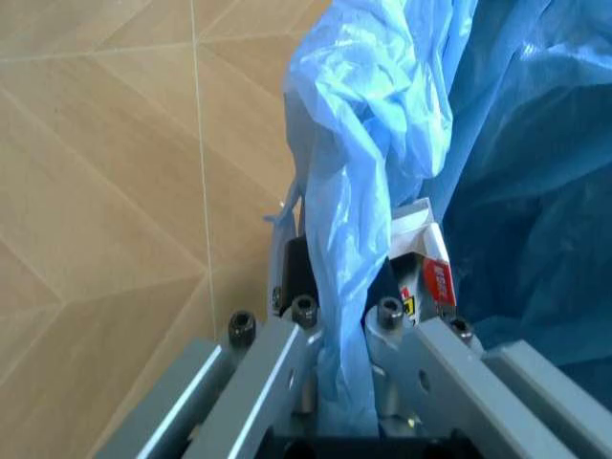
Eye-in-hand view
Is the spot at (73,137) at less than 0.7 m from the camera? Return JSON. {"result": true}
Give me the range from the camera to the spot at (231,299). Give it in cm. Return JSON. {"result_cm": 46.6}
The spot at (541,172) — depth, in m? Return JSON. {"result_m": 0.180}
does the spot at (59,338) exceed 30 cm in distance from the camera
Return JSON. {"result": true}
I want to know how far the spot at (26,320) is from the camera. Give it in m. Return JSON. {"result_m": 0.429}
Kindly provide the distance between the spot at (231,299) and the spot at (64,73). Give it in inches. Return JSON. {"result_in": 19.2}
